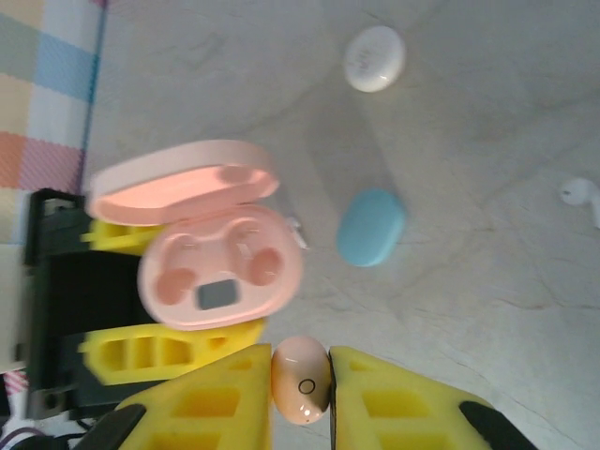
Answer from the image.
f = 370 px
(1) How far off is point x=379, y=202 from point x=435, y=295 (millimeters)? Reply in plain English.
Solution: distance from point x=435, y=295 to point x=379, y=202 is roughly 77 millimeters
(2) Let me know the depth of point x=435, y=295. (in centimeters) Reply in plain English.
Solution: Along the camera's viewing axis, point x=435, y=295 is 25.8 centimeters out.
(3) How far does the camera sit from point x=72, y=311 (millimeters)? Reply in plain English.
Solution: Measured from the camera, point x=72, y=311 is 153 millimeters away.
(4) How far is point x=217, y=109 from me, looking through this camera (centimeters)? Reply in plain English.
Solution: From where the picture was taken, point x=217, y=109 is about 41.9 centimeters away.
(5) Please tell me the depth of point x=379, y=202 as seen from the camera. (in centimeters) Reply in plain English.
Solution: Along the camera's viewing axis, point x=379, y=202 is 26.3 centimeters out.
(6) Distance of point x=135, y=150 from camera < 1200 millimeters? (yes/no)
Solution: yes
